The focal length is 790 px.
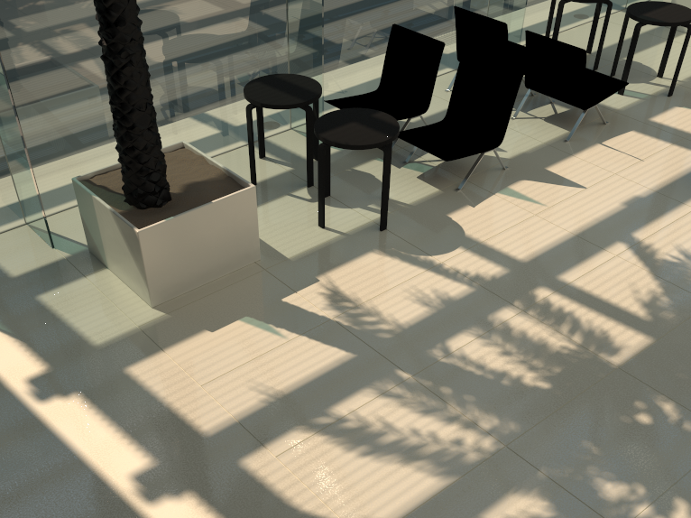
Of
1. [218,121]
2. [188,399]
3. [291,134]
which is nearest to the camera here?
[188,399]

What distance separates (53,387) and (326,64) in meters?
4.57

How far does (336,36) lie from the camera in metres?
8.24

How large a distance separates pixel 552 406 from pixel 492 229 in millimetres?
2128

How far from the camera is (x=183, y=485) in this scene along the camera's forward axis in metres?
4.38

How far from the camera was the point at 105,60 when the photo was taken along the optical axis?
526cm

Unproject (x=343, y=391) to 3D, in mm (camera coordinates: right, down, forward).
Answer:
(-13, 857, 5076)

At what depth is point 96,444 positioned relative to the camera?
4.64 metres

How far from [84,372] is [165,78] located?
9.85 ft

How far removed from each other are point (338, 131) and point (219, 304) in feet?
5.59

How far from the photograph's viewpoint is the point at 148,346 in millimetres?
5433

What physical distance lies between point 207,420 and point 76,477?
0.86 metres

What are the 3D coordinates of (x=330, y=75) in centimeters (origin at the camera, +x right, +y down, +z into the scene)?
(-16, -181, 840)

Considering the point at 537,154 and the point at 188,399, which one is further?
the point at 537,154

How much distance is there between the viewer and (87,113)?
22.2 ft

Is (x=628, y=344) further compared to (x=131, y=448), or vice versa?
(x=628, y=344)

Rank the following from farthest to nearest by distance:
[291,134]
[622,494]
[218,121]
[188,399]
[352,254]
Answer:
[291,134], [218,121], [352,254], [188,399], [622,494]

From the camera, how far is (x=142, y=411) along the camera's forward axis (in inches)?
192

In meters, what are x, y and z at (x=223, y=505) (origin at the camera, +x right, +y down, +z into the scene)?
(-0.69, 1.38, 4.26)

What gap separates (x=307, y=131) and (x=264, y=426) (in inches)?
122

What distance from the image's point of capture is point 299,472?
4483 mm

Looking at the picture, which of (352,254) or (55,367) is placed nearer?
(55,367)

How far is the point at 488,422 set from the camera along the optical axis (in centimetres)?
486
